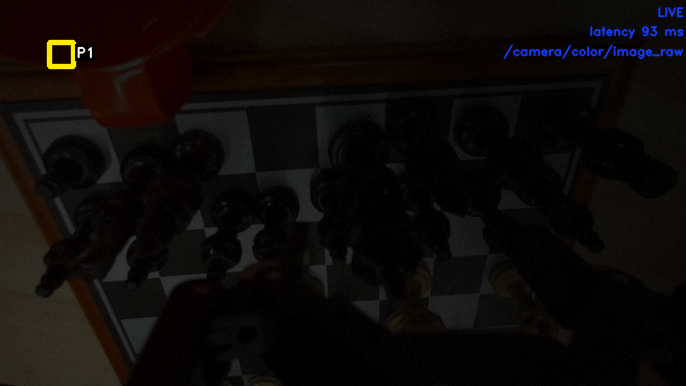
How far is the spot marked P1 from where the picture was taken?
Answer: 14.8 centimeters
